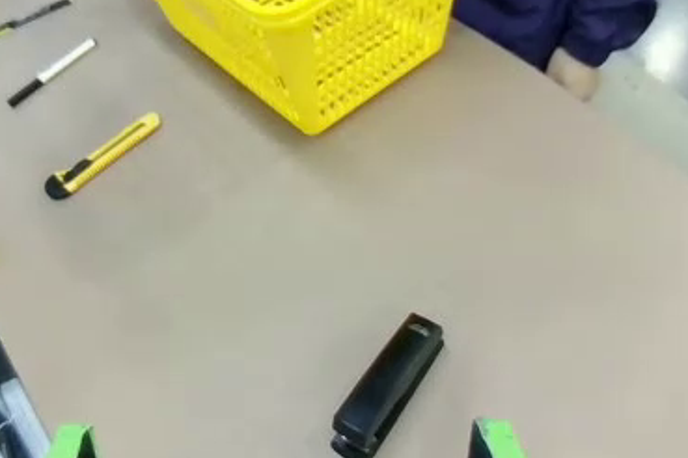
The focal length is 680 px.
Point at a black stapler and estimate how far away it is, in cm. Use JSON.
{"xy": [386, 388], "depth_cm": 46.9}
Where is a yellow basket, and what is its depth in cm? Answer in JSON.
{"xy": [377, 43], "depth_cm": 60.8}
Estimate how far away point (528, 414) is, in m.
0.478
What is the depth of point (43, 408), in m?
0.554
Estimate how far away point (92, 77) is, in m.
0.793
